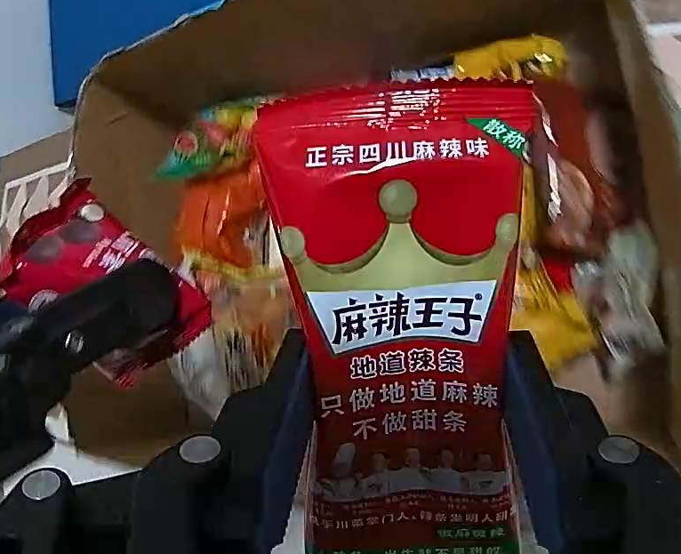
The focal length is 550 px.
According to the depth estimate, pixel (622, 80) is 11.3 inches from the camera.
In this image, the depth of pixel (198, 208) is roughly 14.5 inches.
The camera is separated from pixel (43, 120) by 36.4 inches.
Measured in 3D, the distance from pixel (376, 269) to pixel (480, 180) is 1.1 inches.
